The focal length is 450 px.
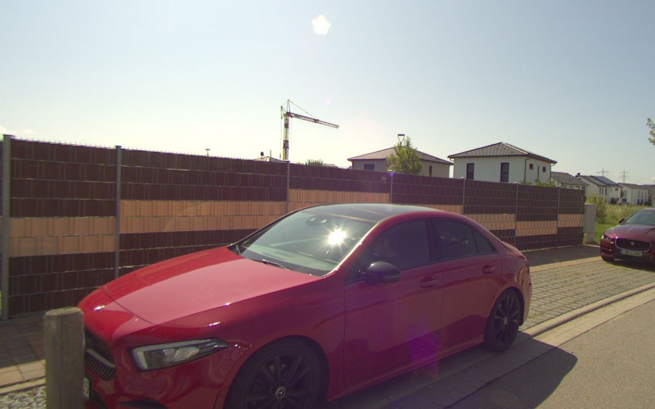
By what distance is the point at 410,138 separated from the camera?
26.0 m

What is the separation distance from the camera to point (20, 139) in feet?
16.4

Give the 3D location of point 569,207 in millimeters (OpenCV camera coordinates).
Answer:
(7797, 92, 14058)

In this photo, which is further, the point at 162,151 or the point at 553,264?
the point at 553,264

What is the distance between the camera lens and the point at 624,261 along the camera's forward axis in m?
10.7

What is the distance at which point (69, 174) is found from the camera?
208 inches

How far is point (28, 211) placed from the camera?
5066 millimetres

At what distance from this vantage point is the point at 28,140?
506 centimetres

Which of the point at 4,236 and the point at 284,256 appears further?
the point at 4,236

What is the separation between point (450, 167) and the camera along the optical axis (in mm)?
66556

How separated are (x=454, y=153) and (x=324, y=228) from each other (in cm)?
5386

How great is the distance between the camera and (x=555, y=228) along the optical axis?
44.2 ft

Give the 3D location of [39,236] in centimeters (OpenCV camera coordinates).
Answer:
(-313, 34, 517)

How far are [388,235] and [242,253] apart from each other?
1.27 m

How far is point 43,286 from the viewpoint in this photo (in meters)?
5.18

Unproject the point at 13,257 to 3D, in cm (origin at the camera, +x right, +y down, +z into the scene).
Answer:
(-332, 55, 503)

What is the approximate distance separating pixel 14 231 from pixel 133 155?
145cm

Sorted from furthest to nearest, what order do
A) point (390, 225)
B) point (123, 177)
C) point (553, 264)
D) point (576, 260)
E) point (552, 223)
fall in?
point (552, 223), point (576, 260), point (553, 264), point (123, 177), point (390, 225)

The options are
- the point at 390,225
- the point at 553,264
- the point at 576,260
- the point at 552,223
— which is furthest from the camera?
the point at 552,223

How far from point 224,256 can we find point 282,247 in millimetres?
1018

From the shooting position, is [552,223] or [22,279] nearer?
[22,279]

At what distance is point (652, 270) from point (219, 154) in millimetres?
9631

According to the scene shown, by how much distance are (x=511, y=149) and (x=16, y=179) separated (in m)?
53.5
